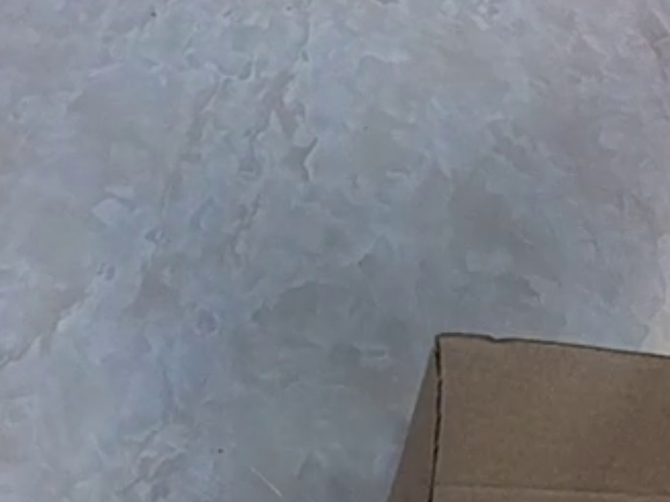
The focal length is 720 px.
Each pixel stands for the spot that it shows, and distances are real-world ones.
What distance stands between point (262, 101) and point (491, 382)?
25.0 cm

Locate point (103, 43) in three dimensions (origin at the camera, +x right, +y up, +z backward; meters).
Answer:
(-0.129, 0.115, -0.377)

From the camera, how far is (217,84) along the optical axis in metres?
0.38

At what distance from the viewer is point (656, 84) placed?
44.3 cm

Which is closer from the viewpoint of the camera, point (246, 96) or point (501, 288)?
point (501, 288)

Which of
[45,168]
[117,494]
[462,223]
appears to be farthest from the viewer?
[462,223]

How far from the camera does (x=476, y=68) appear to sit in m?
0.41

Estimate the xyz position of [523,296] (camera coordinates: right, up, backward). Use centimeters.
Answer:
(9.4, -2.3, -35.0)

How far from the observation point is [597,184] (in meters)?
0.39

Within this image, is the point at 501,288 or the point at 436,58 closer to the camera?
the point at 501,288

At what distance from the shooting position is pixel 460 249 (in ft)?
1.17

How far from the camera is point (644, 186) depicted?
0.40m

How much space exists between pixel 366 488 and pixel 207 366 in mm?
86

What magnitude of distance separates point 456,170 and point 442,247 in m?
0.05

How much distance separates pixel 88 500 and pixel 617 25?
17.35 inches

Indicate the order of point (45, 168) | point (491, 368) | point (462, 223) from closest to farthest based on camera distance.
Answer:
point (491, 368)
point (45, 168)
point (462, 223)

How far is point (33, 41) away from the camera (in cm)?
37.1

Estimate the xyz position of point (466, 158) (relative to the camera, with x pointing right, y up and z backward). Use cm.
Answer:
(7.1, 5.0, -38.3)

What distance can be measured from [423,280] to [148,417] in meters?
0.14

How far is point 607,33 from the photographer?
0.46 metres

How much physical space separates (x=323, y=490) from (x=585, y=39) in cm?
33.5

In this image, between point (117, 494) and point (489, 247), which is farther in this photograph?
point (489, 247)

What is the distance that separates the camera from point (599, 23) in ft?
1.51
